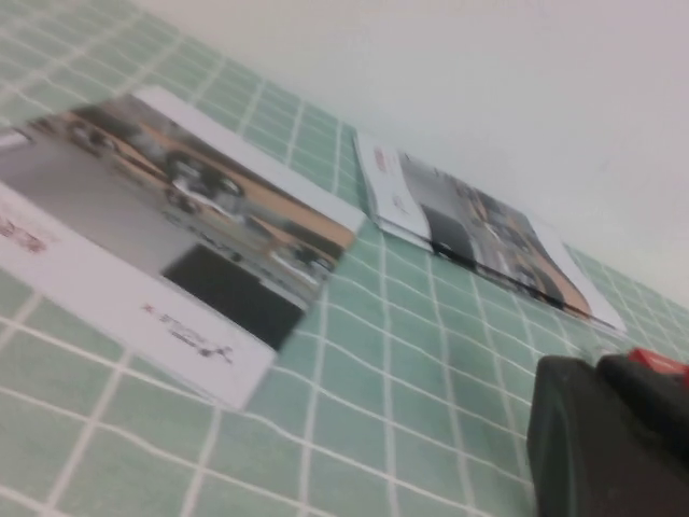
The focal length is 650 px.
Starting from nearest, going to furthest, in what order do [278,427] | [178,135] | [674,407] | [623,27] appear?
[674,407] < [278,427] < [178,135] < [623,27]

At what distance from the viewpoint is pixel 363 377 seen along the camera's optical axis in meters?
0.348

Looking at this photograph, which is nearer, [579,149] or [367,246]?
[367,246]

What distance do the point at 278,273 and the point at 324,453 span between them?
0.128 m

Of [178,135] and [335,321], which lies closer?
[335,321]

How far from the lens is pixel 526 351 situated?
0.481 meters

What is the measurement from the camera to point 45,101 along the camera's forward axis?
0.410 meters

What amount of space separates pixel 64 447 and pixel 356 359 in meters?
0.168

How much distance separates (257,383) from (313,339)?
0.058 meters

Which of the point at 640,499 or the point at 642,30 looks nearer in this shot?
the point at 640,499

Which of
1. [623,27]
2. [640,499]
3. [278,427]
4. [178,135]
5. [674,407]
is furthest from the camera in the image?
[623,27]

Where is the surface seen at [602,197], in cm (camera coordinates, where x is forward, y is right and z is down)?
(75.8, 30.5, -8.0)

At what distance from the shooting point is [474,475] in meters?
0.333

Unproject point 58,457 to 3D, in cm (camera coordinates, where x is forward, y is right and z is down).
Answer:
(22.5, -9.6, 6.5)

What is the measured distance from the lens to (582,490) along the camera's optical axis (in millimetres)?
77

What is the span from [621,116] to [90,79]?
0.537 m

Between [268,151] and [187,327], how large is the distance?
0.836 ft

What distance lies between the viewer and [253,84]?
0.656 m

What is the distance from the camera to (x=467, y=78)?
68.5 centimetres

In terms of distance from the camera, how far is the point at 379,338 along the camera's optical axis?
1.272 ft

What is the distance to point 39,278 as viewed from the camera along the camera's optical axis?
11.23 inches

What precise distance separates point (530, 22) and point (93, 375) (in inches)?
22.37

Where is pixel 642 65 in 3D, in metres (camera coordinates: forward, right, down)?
(0.677, 0.313, -0.208)
